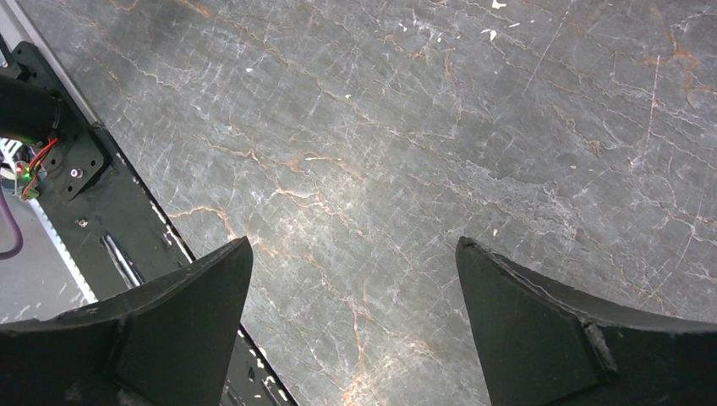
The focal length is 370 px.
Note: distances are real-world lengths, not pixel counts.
- How far is the point at 456,149 away from the point at 656,381?
- Roughly 0.254 m.
- depth of the point at 656,381
- Roughly 0.054 m.
- Give the depth of the point at 456,149 relative to the camera.
- Roughly 0.295 m.
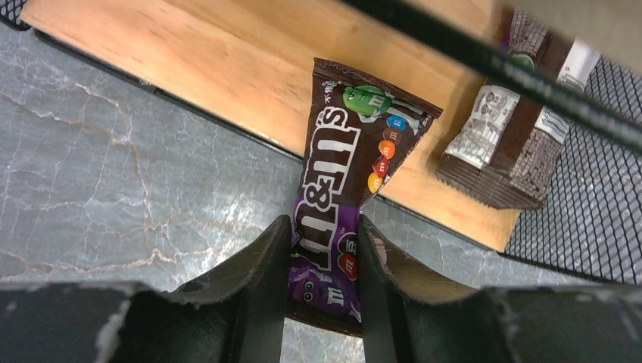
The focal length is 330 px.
- How far is the point at 381,125 away from the point at 103,146?
- Roughly 0.153 m.
- depth of the point at 381,125
- Roughly 0.139 m.
- Give the depth of the point at 57,122 relative to the camera.
- Roughly 0.179 m.
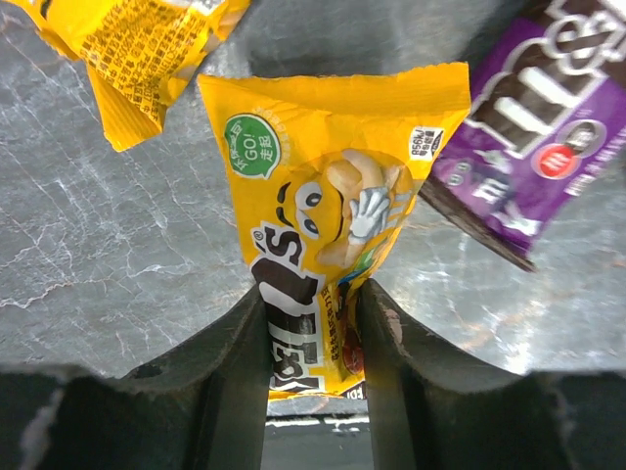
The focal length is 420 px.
- How far is the point at 469,258 away from the point at 345,237?
- Roughly 0.085 m.
- depth of the point at 469,258
- Roughly 0.169 m.
- Give the depth of the point at 219,161 relative to the camera.
- Roughly 0.146 m.
